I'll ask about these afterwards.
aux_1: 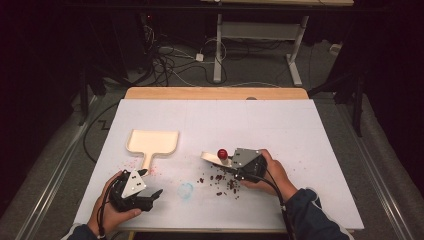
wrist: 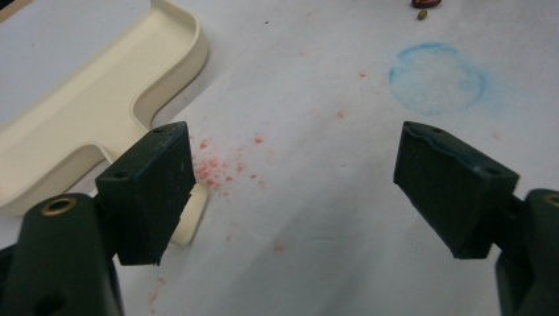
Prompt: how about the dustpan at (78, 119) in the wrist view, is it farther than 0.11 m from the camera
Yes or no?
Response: yes

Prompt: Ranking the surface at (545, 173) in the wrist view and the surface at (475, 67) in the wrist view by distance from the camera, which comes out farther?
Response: the surface at (475, 67) in the wrist view

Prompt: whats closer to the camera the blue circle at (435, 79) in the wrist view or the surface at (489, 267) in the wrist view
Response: the surface at (489, 267) in the wrist view

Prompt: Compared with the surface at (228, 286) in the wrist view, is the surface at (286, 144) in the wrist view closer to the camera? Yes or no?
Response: no

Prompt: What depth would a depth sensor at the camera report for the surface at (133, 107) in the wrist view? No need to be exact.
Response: 0.16 m

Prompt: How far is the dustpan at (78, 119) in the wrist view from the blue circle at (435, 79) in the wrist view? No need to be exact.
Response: 0.23 m

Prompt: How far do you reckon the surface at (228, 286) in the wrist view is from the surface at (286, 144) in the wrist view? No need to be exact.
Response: 0.07 m

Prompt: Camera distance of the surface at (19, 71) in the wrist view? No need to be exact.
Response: 0.25 m

